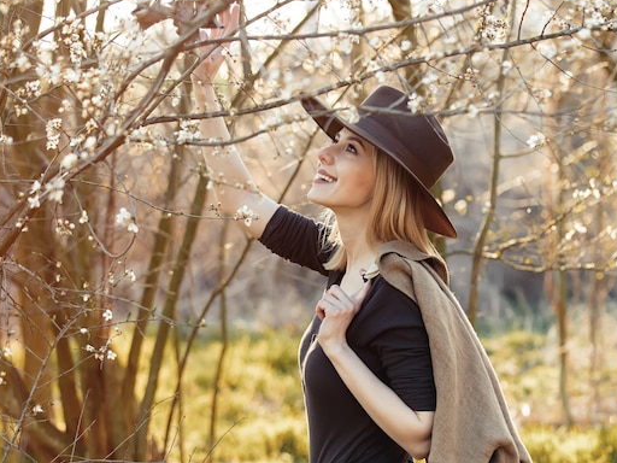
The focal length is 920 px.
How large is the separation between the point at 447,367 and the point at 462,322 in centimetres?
17

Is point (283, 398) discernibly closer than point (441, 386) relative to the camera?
No

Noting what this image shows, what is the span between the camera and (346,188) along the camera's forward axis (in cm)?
261

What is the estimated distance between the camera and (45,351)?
4892mm

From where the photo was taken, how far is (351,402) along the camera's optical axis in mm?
2482

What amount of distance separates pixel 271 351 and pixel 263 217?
7.97 meters

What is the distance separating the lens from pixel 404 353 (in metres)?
2.35

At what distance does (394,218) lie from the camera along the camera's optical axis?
2.61 meters

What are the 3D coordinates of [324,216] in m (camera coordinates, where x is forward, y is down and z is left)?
(3.22, -0.05, -0.06)

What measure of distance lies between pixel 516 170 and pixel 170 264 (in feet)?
35.2

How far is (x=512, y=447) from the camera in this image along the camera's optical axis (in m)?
2.32

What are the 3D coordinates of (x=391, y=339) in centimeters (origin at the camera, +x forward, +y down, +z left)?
(237, 28, -21)

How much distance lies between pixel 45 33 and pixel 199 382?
8.08m

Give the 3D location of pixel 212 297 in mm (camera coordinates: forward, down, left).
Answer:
(4533, 324, 472)

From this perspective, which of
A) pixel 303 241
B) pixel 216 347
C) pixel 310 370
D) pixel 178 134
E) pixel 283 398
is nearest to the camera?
pixel 178 134

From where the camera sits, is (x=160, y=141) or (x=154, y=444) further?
(x=154, y=444)

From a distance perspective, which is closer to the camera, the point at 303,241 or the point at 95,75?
the point at 95,75

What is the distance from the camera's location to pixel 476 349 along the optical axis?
240 centimetres

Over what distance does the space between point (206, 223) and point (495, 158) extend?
3634mm

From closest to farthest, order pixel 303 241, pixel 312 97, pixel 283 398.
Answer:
pixel 312 97, pixel 303 241, pixel 283 398

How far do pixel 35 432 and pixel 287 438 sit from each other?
362 cm

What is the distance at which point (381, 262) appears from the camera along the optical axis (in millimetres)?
2479

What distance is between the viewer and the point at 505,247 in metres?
4.15
